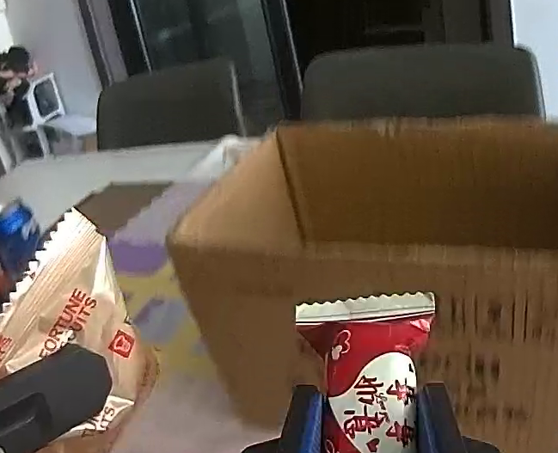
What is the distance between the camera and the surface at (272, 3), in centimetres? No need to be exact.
161
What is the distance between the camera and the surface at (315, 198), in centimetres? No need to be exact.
39
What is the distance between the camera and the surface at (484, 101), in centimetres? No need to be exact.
68
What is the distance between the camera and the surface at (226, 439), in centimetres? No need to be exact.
33
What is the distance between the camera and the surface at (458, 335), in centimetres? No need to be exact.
21
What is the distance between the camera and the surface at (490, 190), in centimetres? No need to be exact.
32
